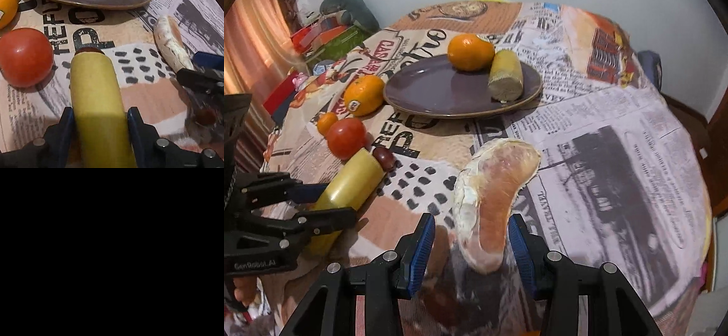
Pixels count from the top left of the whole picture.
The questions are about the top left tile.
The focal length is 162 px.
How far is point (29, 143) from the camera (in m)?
0.07
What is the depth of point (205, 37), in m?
0.22
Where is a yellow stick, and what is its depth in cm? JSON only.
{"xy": [97, 90], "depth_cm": 11.0}
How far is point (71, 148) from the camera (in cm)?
10.9
